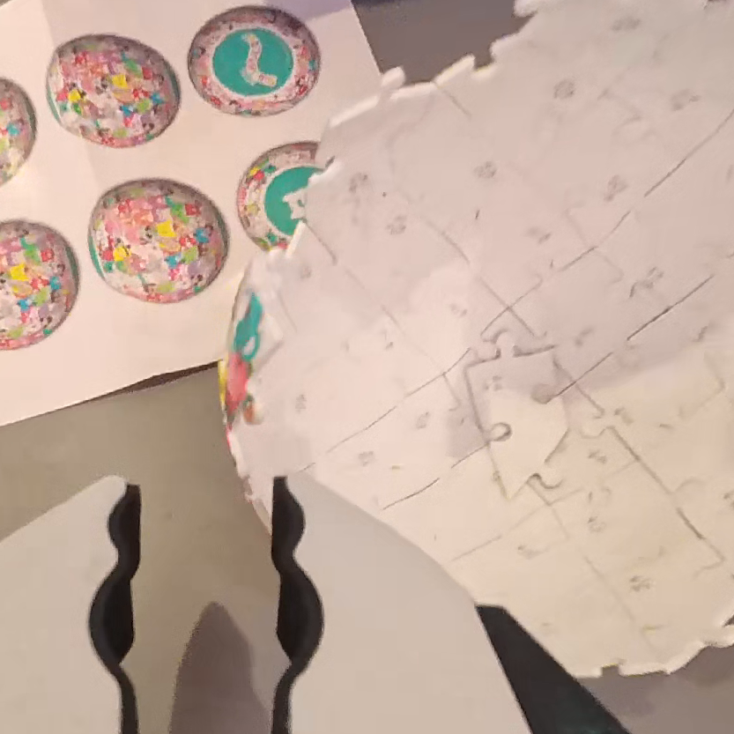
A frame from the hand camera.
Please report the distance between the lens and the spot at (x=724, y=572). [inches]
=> I'd estimate 6.2 in.
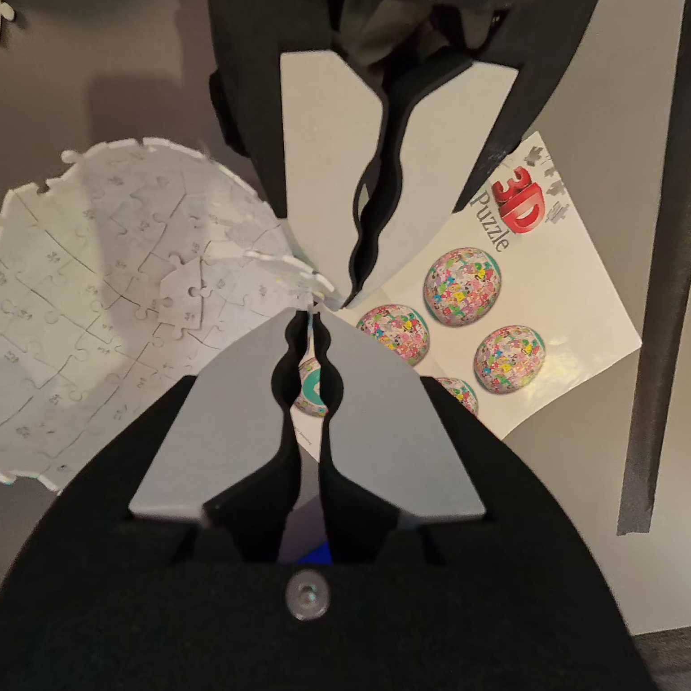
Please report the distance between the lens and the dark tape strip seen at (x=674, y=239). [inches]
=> I'd estimate 8.7 in.
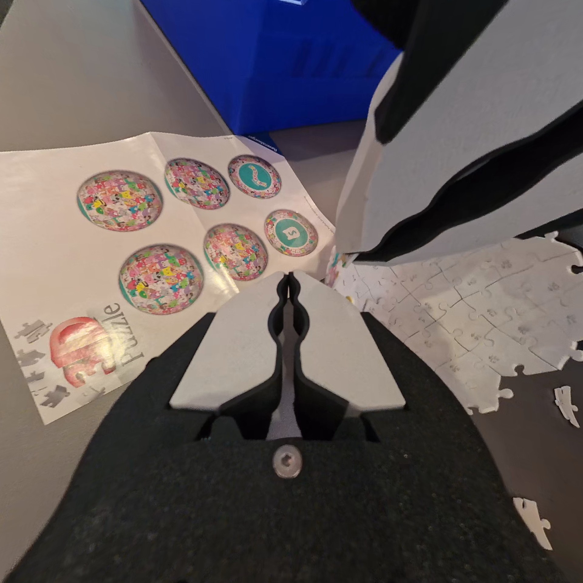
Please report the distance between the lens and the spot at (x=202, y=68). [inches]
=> I'd estimate 7.9 in.
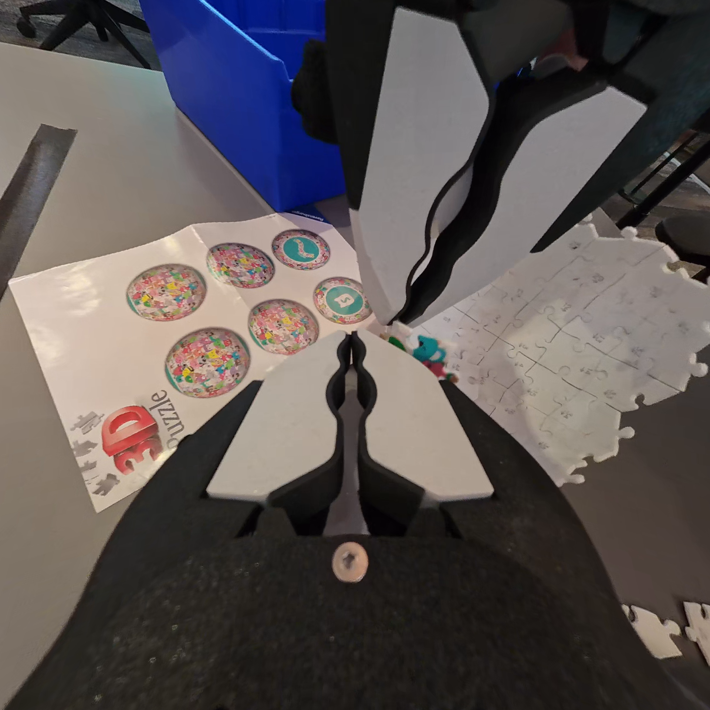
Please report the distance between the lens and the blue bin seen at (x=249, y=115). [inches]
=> I'd estimate 8.0 in.
